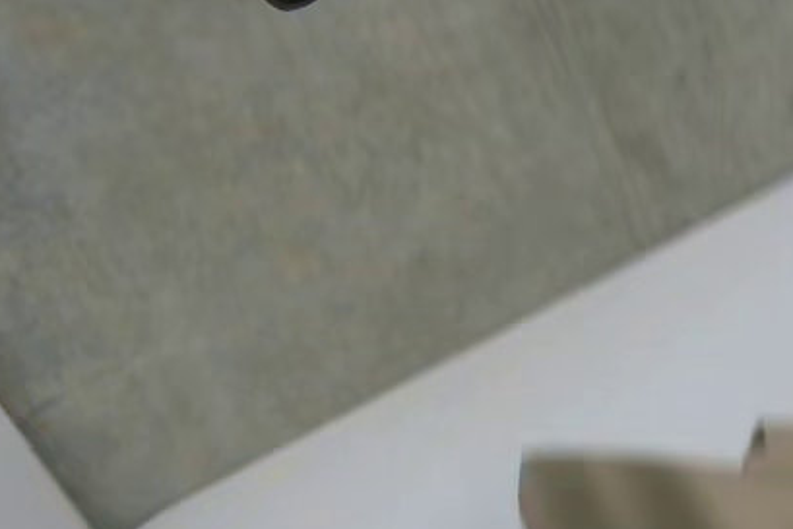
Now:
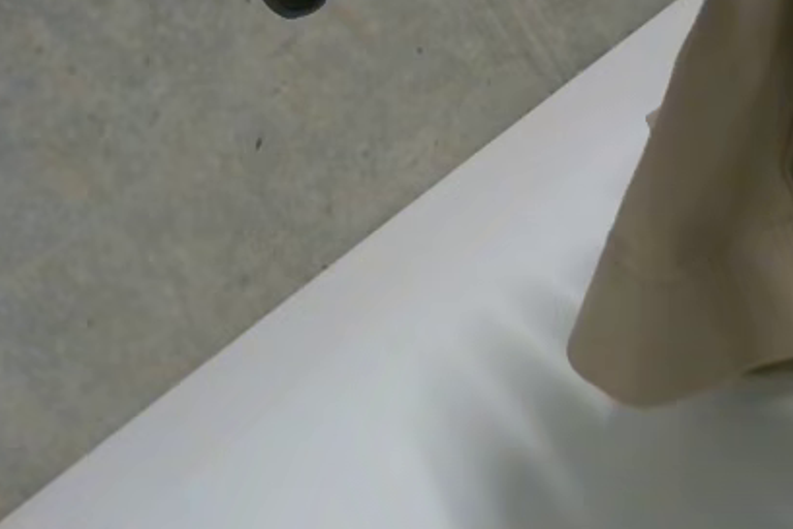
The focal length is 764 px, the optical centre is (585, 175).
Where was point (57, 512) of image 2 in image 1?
[244, 501]
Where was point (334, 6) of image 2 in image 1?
[495, 172]
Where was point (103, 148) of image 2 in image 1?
[319, 249]
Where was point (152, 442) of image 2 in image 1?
[314, 468]
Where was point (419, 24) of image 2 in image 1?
[553, 191]
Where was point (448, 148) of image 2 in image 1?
[555, 285]
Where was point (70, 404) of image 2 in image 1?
[258, 421]
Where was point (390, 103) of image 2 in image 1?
[520, 246]
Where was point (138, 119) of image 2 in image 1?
[346, 233]
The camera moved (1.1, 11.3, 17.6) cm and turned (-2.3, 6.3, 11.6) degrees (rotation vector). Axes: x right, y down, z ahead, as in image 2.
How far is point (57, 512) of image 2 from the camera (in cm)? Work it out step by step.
In image 1: (244, 501)
Lens distortion: small
Without the rotation = (244, 501) rotated by (2.3, -6.3, -11.6) degrees = (220, 553)
Shift in x = 220 − 57 = 163 px
Pixels from centre = 220 − 585 = -365 px
Depth = (focal length × move right − pixels from centre × move ahead) / shift = (764 × 1.1 − (-365) × 17.6) / 163 = (840.4 − (-6424)) / 163 = 7264.4 / 163 = 44.6 cm
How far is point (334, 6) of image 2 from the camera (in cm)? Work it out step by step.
In image 1: (495, 172)
Lens distortion: small
Without the rotation = (495, 172) rotated by (2.3, -6.3, -11.6) degrees = (407, 168)
Shift in y = 168 − 6 = 162 px
Pixels from centre = 168 − 175 = -7 px
Depth = (focal length × move down − pixels from centre × move ahead) / shift = (764 × 11.3 − (-7) × 17.6) / 162 = (8633.2 − (-123.2)) / 162 = 8756.4 / 162 = 54.1 cm
